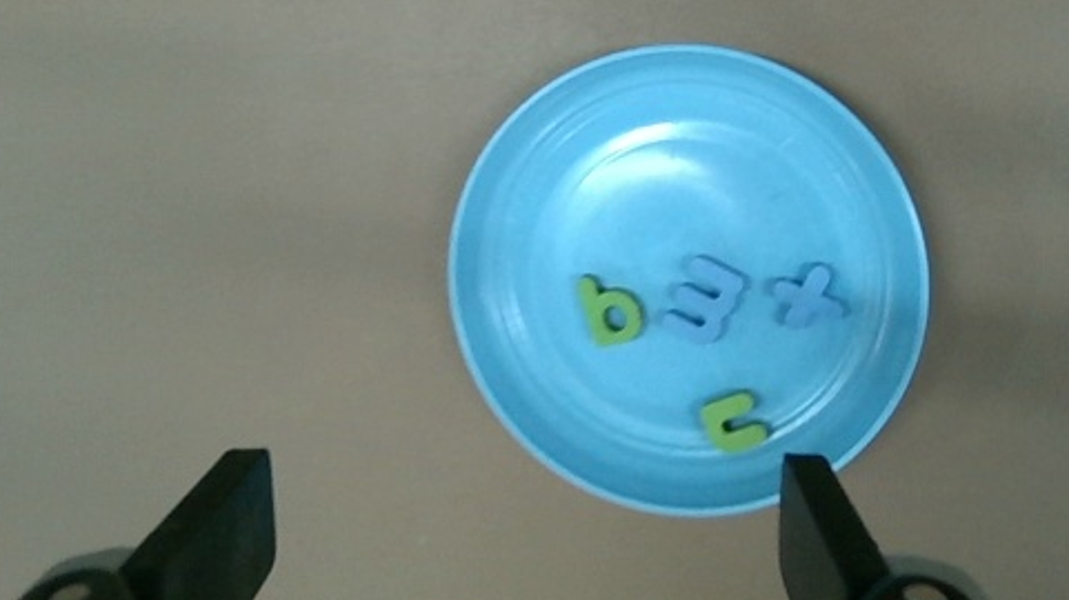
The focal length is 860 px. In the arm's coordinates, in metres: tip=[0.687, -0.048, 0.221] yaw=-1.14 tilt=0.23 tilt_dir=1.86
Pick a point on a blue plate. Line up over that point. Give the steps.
Blue plate: at (690, 265)
Where the gripper would land: (670, 288)
Gap right in the picture: about 0.009 m
Gap up in the picture: about 0.011 m
Picture right, in the arm's axes = (cos(yaw), sin(yaw)) = (cos(-1.14), sin(-1.14)) = (0.418, -0.909)
Picture up, in the arm's axes = (-sin(yaw), cos(yaw)) = (0.909, 0.418)
Move = gap right * picture right + gap up * picture up = 0.009 * (0.418, -0.909) + 0.011 * (0.909, 0.418) = (0.014, -0.004) m
Target = tip + move = (0.687, -0.048) + (0.014, -0.004) = (0.701, -0.052) m
Distance to move = sqrt(0.014^2 + (-0.004)^2) = 0.015 m
Lined up to begin with (within 0.02 m)? 0.015 < 0.02, so yes
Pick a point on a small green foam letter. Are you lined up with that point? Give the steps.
Small green foam letter: at (610, 310)
Where the gripper would land: (670, 288)
Gap right in the picture: about -0.027 m
Gap up in the picture: about -0.011 m
Picture right, in the arm's axes = (cos(yaw), sin(yaw)) = (cos(-1.14), sin(-1.14)) = (0.418, -0.909)
Picture up, in the arm's axes = (-sin(yaw), cos(yaw)) = (0.909, 0.418)
Move = gap right * picture right + gap up * picture up = -0.027 * (0.418, -0.909) + (-0.011) * (0.909, 0.418) = (-0.021, 0.020) m
Target = tip + move = (0.687, -0.048) + (-0.021, 0.020) = (0.666, -0.028) m
Distance to move = sqrt((-0.021)^2 + 0.020^2) = 0.029 m
Lined up (within 0.02 m)? 0.029 >= 0.02, so no
